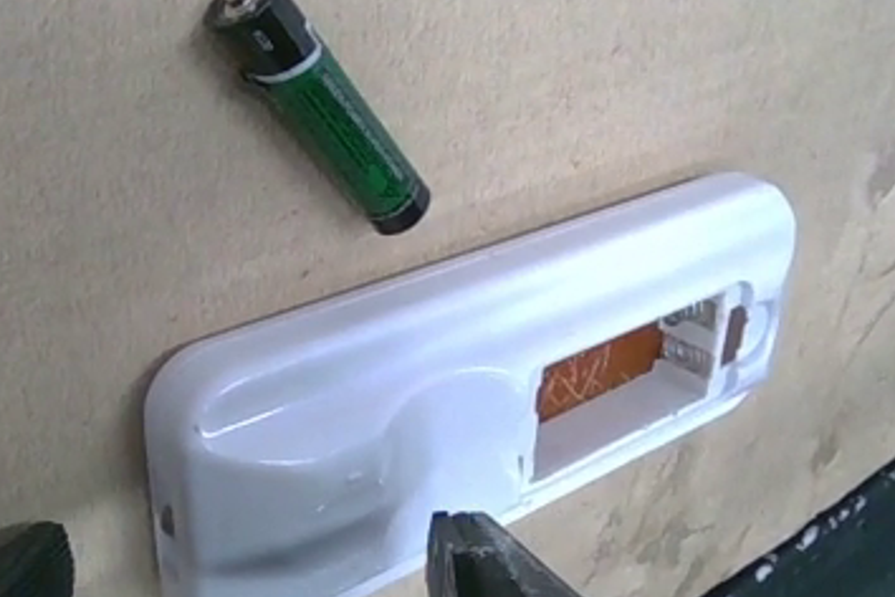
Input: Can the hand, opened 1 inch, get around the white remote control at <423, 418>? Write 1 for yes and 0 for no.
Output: 0
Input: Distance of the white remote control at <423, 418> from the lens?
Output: 15.7 centimetres
